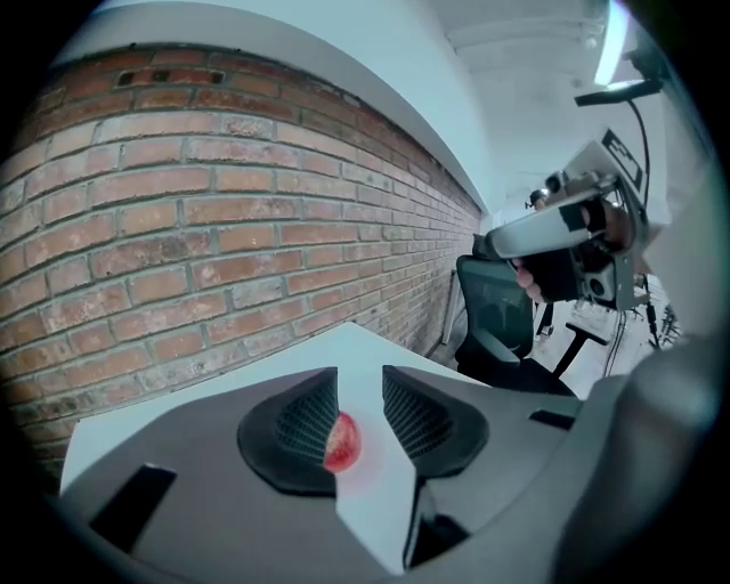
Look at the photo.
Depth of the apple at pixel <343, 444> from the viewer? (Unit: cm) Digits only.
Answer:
14.4
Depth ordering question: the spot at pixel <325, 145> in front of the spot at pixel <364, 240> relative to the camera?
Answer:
Yes.
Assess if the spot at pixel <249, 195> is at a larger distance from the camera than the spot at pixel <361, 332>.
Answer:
No.
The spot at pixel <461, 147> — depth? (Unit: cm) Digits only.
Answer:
70.9
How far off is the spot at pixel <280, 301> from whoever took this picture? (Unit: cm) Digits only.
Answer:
36.4
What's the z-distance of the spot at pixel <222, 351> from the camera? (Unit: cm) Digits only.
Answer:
28.2
